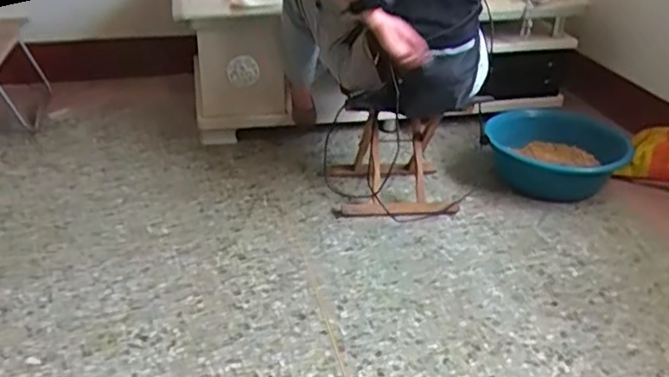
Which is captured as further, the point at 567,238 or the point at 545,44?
the point at 545,44

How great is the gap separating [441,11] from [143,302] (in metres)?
0.892

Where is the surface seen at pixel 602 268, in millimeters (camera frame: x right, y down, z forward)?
(629, 187, 1459)

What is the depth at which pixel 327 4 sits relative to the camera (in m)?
1.345

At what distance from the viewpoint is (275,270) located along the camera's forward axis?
142.8 centimetres

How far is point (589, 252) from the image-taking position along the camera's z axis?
1.519 meters

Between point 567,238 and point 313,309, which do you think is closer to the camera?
point 313,309

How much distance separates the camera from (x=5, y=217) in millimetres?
1524

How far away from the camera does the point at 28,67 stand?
1789 mm

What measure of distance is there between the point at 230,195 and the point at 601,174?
1001mm

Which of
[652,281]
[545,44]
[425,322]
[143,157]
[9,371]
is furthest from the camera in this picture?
[545,44]

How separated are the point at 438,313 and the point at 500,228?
404 millimetres

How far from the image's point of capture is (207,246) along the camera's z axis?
1512 millimetres

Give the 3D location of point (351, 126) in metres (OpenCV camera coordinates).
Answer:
(0.053, -0.196, 1.972)

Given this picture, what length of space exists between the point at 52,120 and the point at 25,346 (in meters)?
0.778

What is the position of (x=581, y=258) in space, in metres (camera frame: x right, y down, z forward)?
(0.593, 0.169, 1.496)

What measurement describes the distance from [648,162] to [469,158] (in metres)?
0.553

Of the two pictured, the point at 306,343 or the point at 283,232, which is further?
the point at 283,232

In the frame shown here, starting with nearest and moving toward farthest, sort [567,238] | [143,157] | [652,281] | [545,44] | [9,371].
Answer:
1. [9,371]
2. [652,281]
3. [567,238]
4. [143,157]
5. [545,44]

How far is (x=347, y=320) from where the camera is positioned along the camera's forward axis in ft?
4.213

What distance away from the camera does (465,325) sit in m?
1.283

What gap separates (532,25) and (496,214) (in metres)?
0.700

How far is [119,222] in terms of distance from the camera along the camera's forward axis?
5.005 ft
